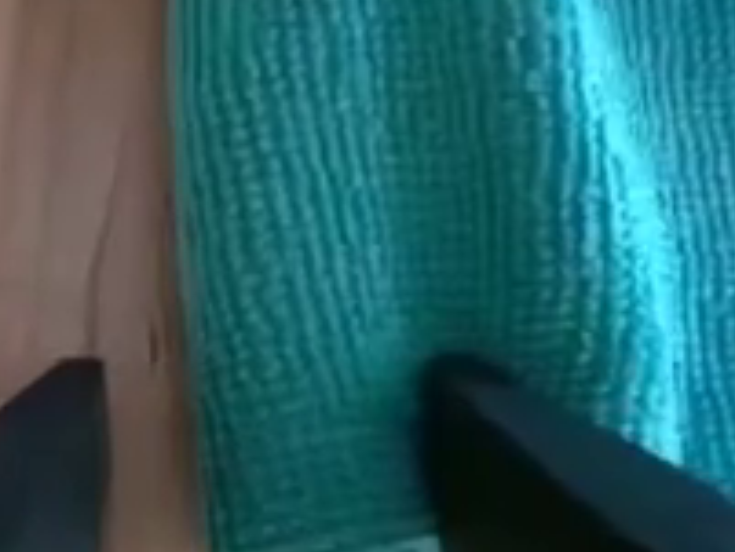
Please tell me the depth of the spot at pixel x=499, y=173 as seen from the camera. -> Estimated at 10.8 centimeters.
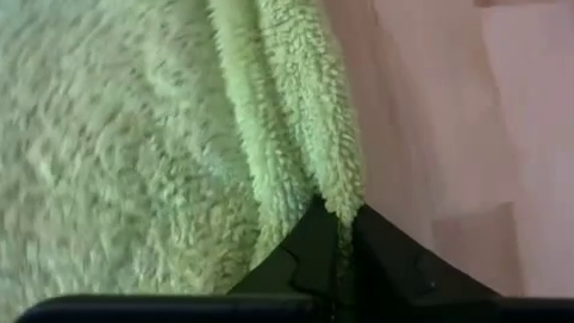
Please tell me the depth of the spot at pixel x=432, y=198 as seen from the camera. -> Estimated at 10.9 centimeters.
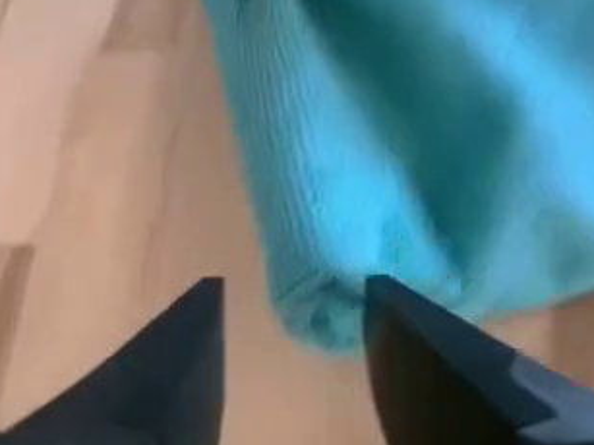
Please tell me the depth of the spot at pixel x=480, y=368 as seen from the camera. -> Estimated at 7.5 centimeters.
